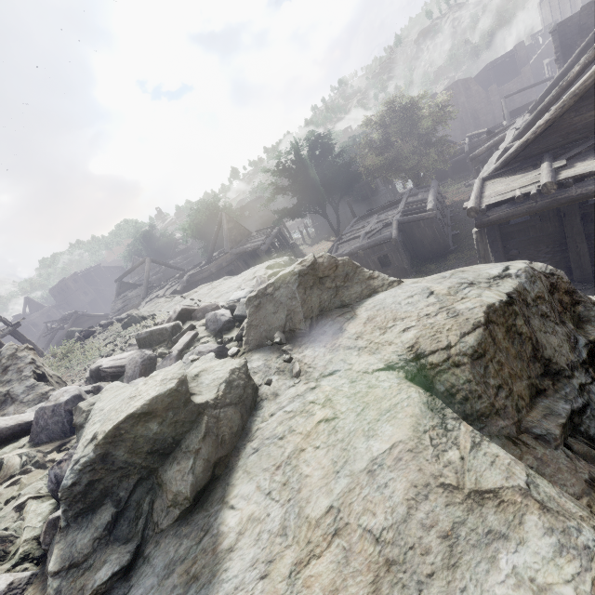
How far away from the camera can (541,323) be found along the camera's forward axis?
7.68 feet

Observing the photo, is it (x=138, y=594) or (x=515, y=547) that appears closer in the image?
(x=515, y=547)

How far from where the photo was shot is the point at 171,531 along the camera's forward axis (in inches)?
65.9

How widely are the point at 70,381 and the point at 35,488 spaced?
5564 mm

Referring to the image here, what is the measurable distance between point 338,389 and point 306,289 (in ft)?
4.25

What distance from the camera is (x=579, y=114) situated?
32.1 ft

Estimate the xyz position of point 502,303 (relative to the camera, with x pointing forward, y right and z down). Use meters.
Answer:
(2.08, 1.44, 0.04)

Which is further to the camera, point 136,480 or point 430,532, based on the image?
point 136,480

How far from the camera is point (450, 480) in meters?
1.28

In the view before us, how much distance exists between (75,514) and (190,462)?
792 millimetres

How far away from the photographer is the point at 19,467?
9.34ft

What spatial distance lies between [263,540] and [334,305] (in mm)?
2112

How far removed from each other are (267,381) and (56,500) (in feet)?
6.24

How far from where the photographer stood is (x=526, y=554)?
1034mm

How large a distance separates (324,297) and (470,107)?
74.9 meters

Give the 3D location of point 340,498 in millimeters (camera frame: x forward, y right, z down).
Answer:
(1384, 201, 936)

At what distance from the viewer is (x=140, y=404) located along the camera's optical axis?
6.13 ft

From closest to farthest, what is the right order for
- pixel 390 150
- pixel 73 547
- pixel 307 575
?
1. pixel 307 575
2. pixel 73 547
3. pixel 390 150

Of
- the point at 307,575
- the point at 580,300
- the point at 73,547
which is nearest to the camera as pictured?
the point at 307,575

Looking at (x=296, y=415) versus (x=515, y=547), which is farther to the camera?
(x=296, y=415)

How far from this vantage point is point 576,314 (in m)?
2.76

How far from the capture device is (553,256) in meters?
12.0

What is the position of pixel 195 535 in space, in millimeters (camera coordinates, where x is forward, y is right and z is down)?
(1576, -539, 1263)
